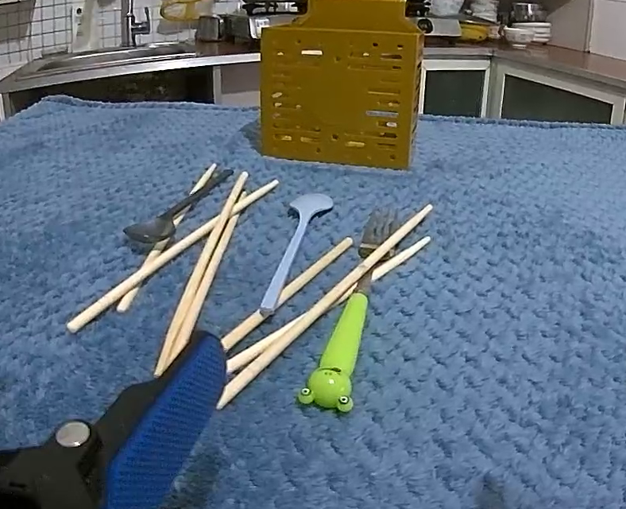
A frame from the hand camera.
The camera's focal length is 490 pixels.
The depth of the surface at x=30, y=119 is 24.8 inches.
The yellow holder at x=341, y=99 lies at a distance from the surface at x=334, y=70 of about 1.1 inches.
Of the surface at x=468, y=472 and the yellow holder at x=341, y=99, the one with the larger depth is the yellow holder at x=341, y=99.
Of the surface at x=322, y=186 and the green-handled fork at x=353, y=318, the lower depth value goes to the green-handled fork at x=353, y=318.
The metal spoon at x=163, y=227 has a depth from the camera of 13.1 inches.
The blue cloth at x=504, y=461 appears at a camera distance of 6.8 inches.
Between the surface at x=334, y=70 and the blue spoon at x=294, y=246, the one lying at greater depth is the surface at x=334, y=70.
